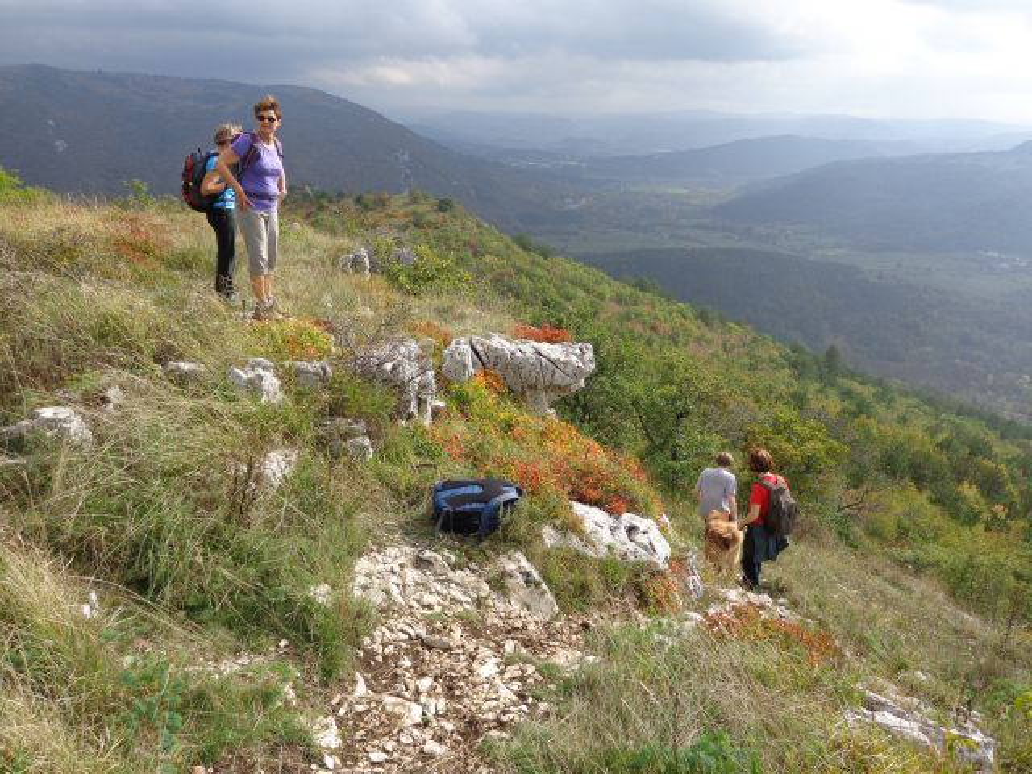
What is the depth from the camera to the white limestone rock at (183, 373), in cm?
526.2
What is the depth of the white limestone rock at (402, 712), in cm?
352.7
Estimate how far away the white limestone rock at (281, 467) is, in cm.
473.8
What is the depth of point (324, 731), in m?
3.176
